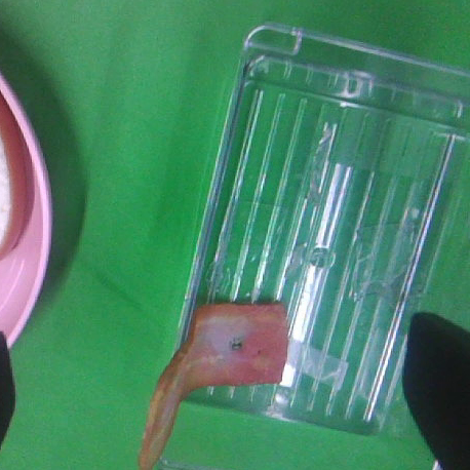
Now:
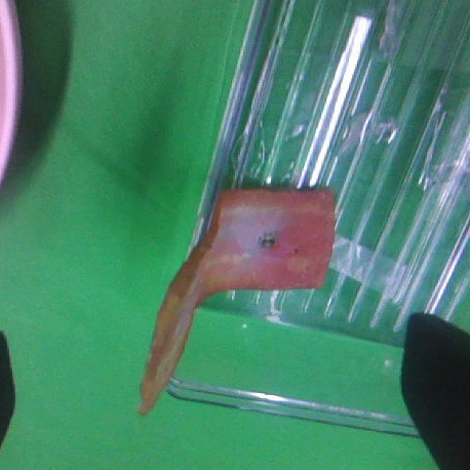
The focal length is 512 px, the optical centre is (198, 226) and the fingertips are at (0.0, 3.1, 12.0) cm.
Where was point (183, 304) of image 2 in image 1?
[168, 395]
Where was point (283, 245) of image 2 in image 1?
[249, 348]
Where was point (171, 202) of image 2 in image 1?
[161, 316]
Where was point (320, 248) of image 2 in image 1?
[278, 350]
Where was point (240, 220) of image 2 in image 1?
[214, 328]
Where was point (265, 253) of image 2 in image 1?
[235, 355]
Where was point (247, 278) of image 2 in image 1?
[222, 376]
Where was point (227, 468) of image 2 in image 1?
out of view
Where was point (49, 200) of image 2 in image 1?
[66, 316]
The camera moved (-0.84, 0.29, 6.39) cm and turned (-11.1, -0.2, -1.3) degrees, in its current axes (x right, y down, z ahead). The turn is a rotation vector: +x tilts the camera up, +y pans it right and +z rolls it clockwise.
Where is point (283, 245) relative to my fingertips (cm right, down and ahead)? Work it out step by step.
Same point in image 1: (249, 348)
Lens distortion: small
Without the rotation = (249, 348) rotated by (11.1, 0.2, 1.3) degrees = (248, 248)
Parallax in x = 248 - 283 = -35 px
Pixels from centre = 248 - 198 = 50 px
Depth = (focal length × move right - pixels from centre × move ahead) / parallax = (512 × (-0.84) - 50 × 6.39) / (-35) = (-430.08 - 319.5) / (-35) = -749.58 / (-35) = 21.4 cm
Right of the camera = (x - centre x) × depth / focal length = (283 - 198) × 21.4 / 512 = 3.6 cm
Down from the camera = (y - centre y) × depth / focal length = (245 - 226) × 21.4 / 512 = 0.8 cm
From the fingertips = (right, down, depth) - fingertips = (3.6, 0.8, 21.4) - (0.0, 3.1, 12.0) = (3.6, -2.3, 9.4) cm
Would closing now pinch that exact spot? no
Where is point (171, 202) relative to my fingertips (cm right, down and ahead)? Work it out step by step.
Same point in image 1: (161, 316)
Lens distortion: small, but the shift is too small to rely on once the turn is undone
Estimated depth ≈ 20.8 cm
Right of the camera = (x - centre x) × depth / focal length = (171 - 198) × 20.8 / 512 = -1.1 cm
Down from the camera = (y - centre y) × depth / focal length = (202 - 226) × 20.8 / 512 = -1.0 cm
From the fingertips = (right, down, depth) - fingertips = (-1.1, -1.0, 20.8) - (0.0, 3.1, 12.0) = (-1.1, -4.1, 8.8) cm
Would closing now pinch that exact spot? no
